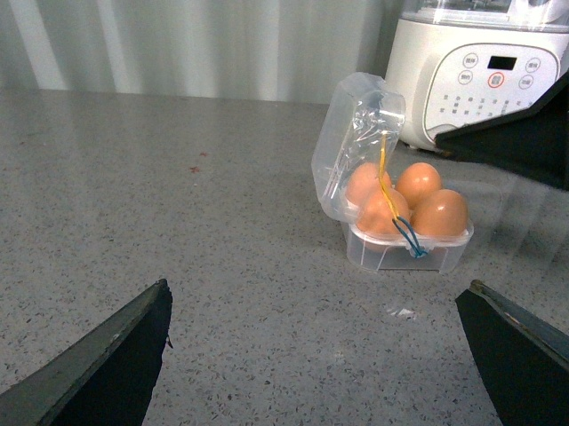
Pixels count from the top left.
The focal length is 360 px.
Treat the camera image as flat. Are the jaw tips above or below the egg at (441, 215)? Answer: below
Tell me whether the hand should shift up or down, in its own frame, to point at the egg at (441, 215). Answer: down
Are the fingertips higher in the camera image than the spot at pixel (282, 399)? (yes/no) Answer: yes
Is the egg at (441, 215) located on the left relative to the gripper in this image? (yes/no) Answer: no
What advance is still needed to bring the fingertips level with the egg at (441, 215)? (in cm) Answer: 14.8 centimeters
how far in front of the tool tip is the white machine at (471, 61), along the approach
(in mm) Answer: 375 millimeters
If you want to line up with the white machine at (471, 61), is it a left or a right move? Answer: right
